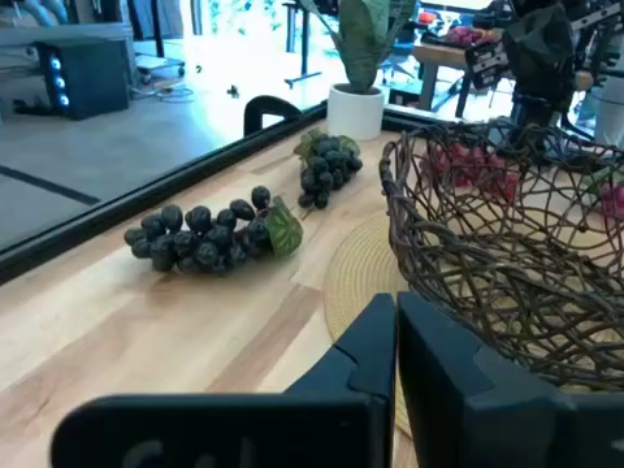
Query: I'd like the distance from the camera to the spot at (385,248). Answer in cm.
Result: Approx. 42.1 cm
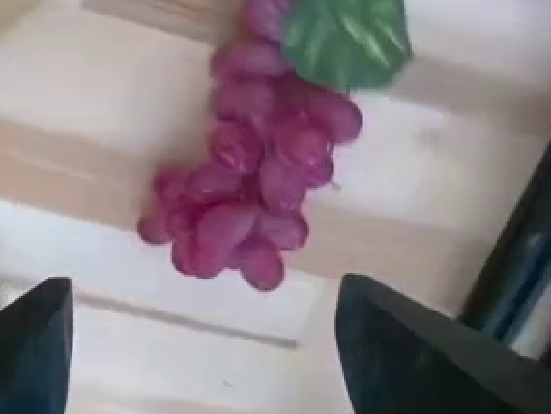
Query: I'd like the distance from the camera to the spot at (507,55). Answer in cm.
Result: Approx. 28.8 cm
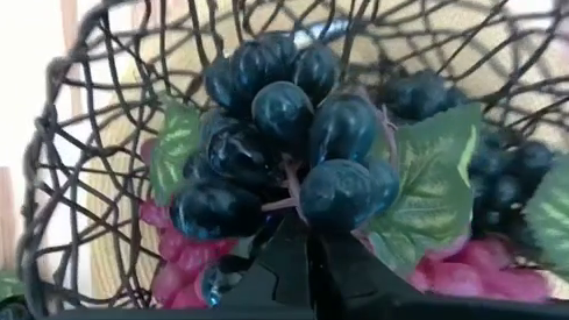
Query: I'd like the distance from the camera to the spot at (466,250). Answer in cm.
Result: Approx. 17.9 cm
